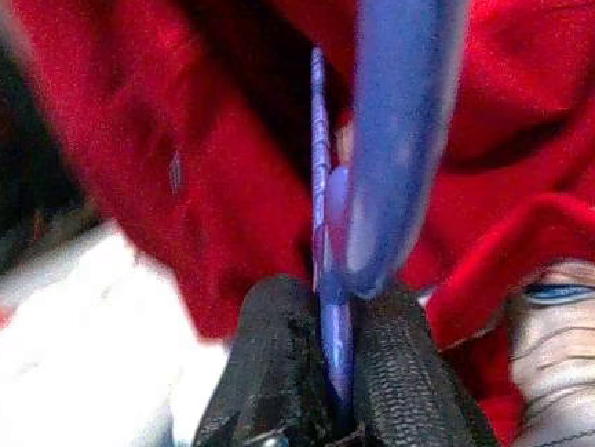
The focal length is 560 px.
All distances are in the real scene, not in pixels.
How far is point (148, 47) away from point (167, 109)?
19mm

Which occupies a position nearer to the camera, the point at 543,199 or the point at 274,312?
the point at 274,312

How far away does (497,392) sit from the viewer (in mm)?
186

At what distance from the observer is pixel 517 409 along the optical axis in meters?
0.18

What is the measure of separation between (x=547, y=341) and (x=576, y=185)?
6.0 cm

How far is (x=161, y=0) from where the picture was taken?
16.8 cm

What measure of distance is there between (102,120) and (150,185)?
26mm

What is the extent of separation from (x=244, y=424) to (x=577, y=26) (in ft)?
0.45

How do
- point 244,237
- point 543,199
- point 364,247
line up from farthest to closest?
point 244,237 > point 543,199 > point 364,247

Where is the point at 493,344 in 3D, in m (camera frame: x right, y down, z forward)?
(0.068, 0.042, 0.189)

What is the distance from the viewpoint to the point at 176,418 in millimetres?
290

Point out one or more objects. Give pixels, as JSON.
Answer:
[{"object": "thin purple bar", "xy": [400, 98]}]

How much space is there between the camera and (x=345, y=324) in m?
0.07

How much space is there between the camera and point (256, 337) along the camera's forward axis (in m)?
0.07

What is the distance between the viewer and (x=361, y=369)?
6.8 cm

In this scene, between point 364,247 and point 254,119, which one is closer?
point 364,247

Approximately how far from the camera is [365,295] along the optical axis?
2.49 inches

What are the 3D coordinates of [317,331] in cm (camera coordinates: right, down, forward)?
(0.3, 1.5, 7.3)
